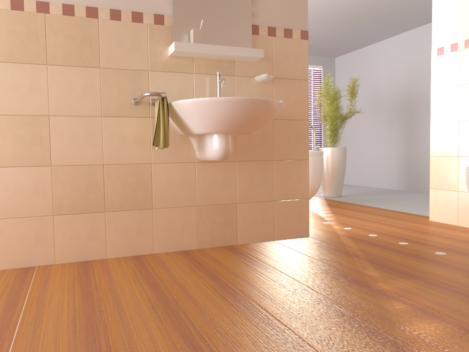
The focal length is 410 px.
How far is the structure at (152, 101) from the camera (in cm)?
219.0
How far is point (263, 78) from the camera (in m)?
2.554
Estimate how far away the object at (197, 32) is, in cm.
236.2
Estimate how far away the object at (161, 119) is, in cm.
221.4
